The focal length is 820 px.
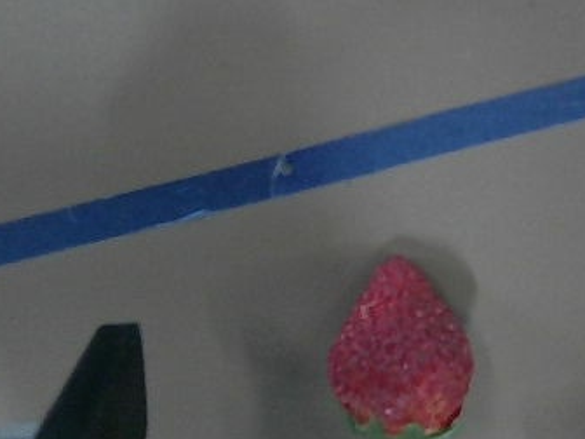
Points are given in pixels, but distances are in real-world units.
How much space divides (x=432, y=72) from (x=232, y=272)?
2.48 inches

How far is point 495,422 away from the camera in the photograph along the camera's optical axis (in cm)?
20.9

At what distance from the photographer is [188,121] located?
0.169m

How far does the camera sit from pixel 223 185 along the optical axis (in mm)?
175

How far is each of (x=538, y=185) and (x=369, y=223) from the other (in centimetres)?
3.8

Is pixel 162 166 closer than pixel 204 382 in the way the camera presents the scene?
Yes

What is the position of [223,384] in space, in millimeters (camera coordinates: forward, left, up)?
(199, 16, -39)

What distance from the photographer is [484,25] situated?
0.162 metres

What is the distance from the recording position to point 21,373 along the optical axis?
195 millimetres

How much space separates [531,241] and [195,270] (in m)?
0.076

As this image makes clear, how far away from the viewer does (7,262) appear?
18.2cm

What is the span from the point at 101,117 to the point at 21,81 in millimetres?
17

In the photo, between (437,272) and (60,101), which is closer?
(60,101)

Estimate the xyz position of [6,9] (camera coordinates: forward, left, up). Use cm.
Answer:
(15.7, 5.5, 4.1)

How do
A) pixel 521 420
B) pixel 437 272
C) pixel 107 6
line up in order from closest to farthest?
pixel 107 6, pixel 437 272, pixel 521 420

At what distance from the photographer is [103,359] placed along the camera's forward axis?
133 millimetres

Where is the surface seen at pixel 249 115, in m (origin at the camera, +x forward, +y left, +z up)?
(0.169, 0.009, 0.022)

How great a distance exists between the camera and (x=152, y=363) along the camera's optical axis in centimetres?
19.5

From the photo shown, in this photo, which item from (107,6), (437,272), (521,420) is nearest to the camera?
(107,6)

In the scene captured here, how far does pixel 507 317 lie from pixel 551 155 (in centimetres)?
4.2

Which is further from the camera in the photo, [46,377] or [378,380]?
[46,377]

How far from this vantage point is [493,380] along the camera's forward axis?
0.665 feet

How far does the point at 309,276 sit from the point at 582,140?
0.222 ft
